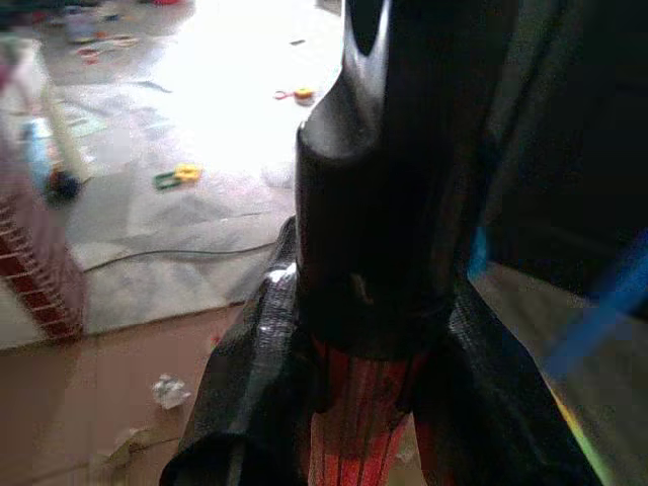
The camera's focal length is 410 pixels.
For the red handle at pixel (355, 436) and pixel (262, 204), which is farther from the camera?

pixel (262, 204)

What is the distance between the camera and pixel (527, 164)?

0.922 meters

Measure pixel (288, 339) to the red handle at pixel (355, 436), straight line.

0.033 meters

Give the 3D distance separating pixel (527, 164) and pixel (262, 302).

0.982 meters

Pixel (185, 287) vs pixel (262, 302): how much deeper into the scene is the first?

0.938 meters

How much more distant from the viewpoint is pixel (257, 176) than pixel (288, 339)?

1.278 meters

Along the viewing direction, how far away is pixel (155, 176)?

1.312 meters

